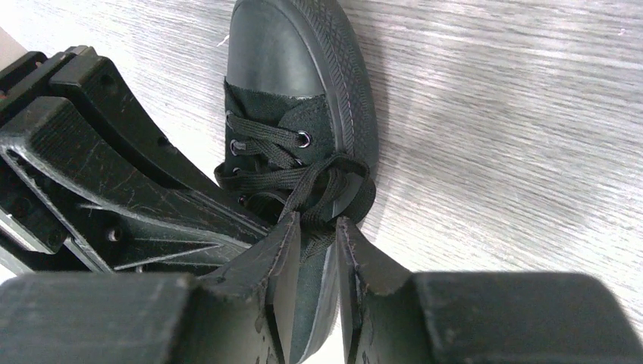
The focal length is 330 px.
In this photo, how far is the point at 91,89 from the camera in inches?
4.50

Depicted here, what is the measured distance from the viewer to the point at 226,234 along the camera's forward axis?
14.7 centimetres

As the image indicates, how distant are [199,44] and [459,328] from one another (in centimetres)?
26.3

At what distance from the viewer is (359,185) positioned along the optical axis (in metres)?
0.165

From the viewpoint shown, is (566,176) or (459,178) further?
(459,178)

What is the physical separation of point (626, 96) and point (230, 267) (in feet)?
0.485

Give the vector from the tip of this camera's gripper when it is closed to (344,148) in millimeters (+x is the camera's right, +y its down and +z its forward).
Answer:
(13, -33, 7)

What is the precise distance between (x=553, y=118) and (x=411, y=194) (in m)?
0.072

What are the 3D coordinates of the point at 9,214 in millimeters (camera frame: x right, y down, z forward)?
(-97, 10, 101)

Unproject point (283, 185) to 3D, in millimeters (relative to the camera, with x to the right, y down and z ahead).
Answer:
(-21, 1, 174)

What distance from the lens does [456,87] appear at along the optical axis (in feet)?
0.492

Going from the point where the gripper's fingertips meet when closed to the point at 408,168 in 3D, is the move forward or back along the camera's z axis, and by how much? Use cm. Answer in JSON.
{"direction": "forward", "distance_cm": 2.5}

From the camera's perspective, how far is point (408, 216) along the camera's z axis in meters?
0.182

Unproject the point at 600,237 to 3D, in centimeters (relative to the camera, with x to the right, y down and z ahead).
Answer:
(11.4, 2.3, 13.4)

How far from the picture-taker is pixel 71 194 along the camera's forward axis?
0.115 meters

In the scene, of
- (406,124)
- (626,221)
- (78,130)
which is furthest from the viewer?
(406,124)

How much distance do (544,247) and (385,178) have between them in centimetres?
8.1

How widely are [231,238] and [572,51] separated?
15.8cm

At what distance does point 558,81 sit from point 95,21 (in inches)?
15.47

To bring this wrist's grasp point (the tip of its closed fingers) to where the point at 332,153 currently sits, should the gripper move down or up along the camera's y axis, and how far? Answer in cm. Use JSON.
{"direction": "up", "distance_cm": 3.1}

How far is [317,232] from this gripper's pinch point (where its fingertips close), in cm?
0.9

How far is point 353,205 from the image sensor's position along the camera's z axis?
0.160 meters

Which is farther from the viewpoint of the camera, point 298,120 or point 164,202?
point 298,120

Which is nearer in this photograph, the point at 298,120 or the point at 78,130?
the point at 78,130

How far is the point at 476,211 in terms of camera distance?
16.0cm

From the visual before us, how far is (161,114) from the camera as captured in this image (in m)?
0.298

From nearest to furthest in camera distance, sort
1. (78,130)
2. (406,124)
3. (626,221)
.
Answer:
(78,130) < (626,221) < (406,124)
